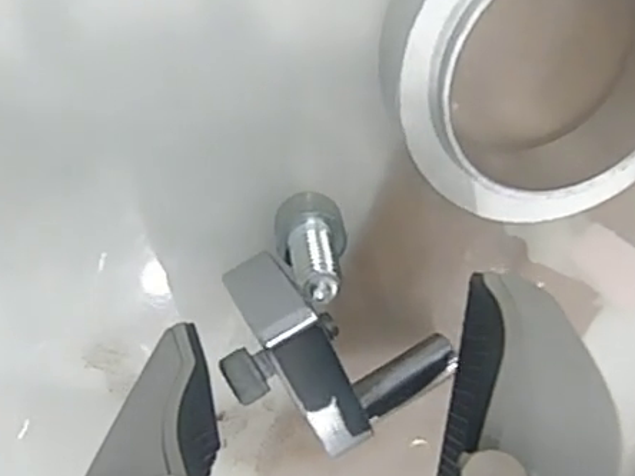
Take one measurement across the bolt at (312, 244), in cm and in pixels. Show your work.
True size ≈ 2.1 cm
Edges: (300, 193), (328, 305)
Size in the image = √((328 − 300)² + (305 − 193)²) = 115 px
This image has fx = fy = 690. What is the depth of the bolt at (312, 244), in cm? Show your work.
Depth = focal length × true size ÷ size in the image = 690 × 2.1 ÷ 115 = 12.6 cm
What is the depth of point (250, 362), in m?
0.121
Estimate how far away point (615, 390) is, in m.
0.175
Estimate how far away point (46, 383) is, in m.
0.144
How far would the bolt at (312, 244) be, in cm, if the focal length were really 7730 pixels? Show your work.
Depth = focal length × true size ÷ size in the image = 7730 × 2.1 ÷ 115 = 141.2 cm
